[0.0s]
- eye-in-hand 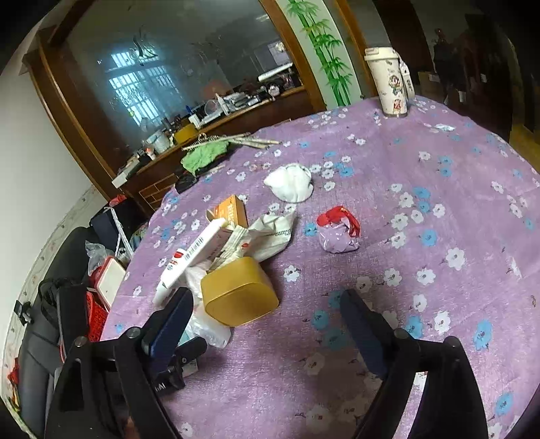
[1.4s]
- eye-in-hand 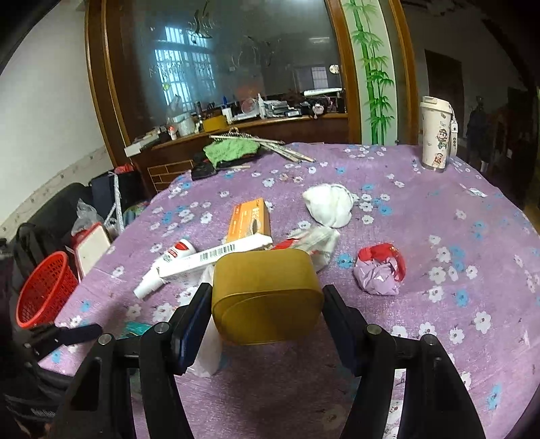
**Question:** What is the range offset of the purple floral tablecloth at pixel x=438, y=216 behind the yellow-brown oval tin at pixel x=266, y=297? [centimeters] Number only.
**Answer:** 14.7

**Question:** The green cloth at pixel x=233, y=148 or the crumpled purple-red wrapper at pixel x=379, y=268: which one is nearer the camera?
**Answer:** crumpled purple-red wrapper

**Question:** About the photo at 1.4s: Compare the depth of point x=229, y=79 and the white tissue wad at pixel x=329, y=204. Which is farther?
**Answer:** point x=229, y=79

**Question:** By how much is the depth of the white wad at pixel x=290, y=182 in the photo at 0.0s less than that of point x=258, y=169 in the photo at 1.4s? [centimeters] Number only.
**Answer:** 19.2

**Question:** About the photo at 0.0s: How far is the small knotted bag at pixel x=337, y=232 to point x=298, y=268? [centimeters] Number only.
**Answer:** 6.0

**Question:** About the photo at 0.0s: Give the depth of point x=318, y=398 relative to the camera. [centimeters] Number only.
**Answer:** 12.7

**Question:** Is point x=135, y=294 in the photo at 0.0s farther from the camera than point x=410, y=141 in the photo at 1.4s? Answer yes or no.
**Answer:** No

